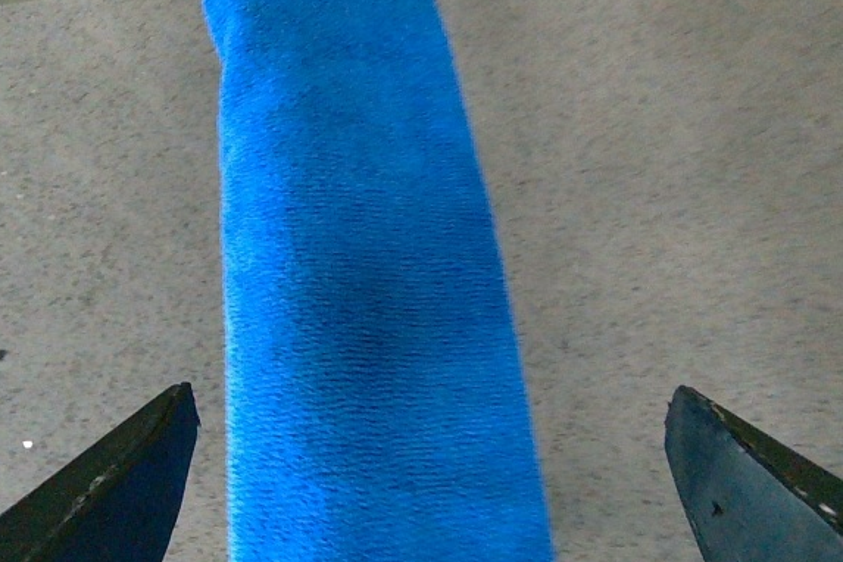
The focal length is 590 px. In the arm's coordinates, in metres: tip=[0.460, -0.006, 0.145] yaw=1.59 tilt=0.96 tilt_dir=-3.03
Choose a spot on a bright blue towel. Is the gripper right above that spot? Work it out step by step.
Bright blue towel: pixel (387, 500)
Spot straight below the gripper: (430, 472)
Gap right in the image: about -0.013 m
Gap up in the image: about -0.009 m
Image right, in the arm's axes = (cos(yaw), sin(yaw)) = (cos(1.59), sin(1.59)) = (-0.019, 1.000)
Image up, in the arm's axes = (-sin(yaw), cos(yaw)) = (-1.000, -0.019)
Move = gap right * image right + gap up * image up = -0.013 * (-0.019, 1.000) + (-0.009) * (-1.000, -0.019) = (0.009, -0.013) m
Target = tip + move = (0.460, -0.006) + (0.009, -0.013) = (0.469, -0.019) m
Length of the move = sqrt(0.009^2 + (-0.013)^2) = 0.016 m
Lined up (within 0.02 m)? 0.016 < 0.02, so yes
